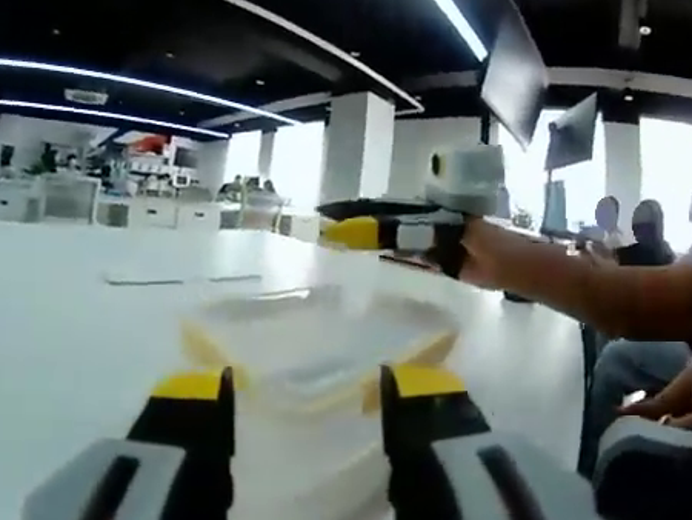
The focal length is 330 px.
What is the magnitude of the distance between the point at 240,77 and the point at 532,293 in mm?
4712

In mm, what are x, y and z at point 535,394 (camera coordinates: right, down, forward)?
(204, 147, 279)

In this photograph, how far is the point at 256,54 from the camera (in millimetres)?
3240

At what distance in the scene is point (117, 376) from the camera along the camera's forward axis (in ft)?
0.685

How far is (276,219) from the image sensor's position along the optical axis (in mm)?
2959

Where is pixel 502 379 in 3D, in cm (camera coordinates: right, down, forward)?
(17.7, 13.6, 31.6)

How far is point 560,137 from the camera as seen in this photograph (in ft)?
4.692

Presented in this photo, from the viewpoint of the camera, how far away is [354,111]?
14.558ft

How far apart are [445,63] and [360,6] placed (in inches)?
58.73

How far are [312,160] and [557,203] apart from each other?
4.246m

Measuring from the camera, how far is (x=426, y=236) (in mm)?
302

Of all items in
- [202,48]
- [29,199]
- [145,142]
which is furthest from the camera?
[145,142]

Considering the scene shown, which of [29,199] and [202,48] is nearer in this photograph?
[29,199]

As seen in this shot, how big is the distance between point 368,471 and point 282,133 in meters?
5.746

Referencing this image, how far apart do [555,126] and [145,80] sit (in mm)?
4904

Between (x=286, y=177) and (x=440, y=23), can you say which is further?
(x=286, y=177)

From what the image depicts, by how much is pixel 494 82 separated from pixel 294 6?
2619mm

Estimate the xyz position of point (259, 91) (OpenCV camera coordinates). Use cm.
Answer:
(-131.0, -260.8, 441.5)

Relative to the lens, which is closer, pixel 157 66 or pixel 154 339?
pixel 154 339

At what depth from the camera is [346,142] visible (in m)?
4.543

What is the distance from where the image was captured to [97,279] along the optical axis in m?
0.402

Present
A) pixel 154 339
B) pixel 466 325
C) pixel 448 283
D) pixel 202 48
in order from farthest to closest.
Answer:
1. pixel 202 48
2. pixel 448 283
3. pixel 466 325
4. pixel 154 339

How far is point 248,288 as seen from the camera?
53.6cm
